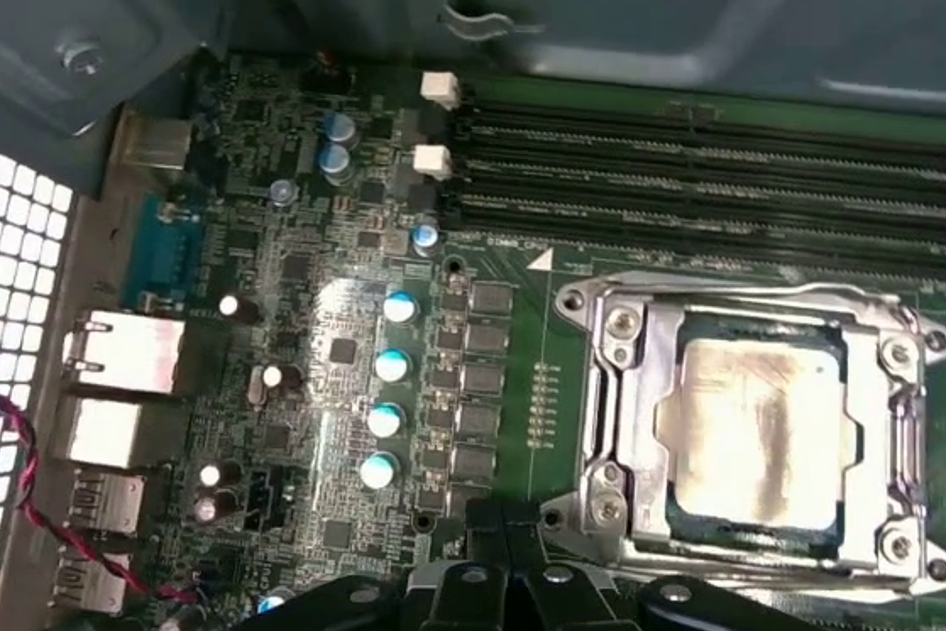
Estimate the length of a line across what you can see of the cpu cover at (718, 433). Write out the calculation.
Physical span ~ 8.4 cm
Endpoints: (583, 424), (924, 448)
Span in the image = sqrt((924 - 583)**2 + (448 - 424)**2) = 342 px
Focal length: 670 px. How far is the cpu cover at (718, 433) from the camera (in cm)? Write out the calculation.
Distance from the camera = focal length * physical span / span in the image = 670 * 8.4 / 342 = 16.5 cm
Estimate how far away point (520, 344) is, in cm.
17.7
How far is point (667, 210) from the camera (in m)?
0.18
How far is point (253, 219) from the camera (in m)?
0.18
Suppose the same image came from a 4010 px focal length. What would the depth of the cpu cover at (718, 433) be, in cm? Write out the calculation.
Distance from the camera = focal length * physical span / span in the image = 4010 * 8.4 / 342 = 98.5 cm
